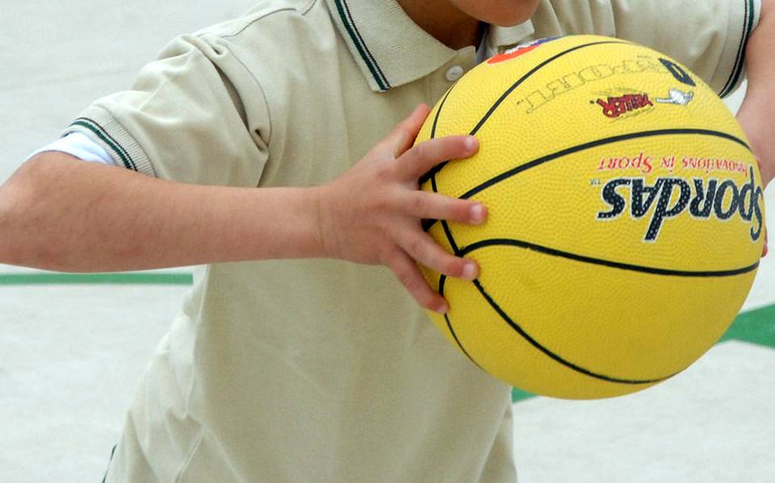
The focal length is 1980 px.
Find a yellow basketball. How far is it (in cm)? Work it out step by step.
Location: (595, 216)
Opposite edges: (585, 35), (605, 397)
Apparent size = √((605 − 585)² + (397 − 35)²) = 363 px
Actual size ≈ 22.8 cm
Depth = focal length × actual size / apparent size = 1980 × 22.8 / 363 = 124.4 cm
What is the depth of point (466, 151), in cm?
124.6
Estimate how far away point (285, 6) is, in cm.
143.6
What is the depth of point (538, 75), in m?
1.28
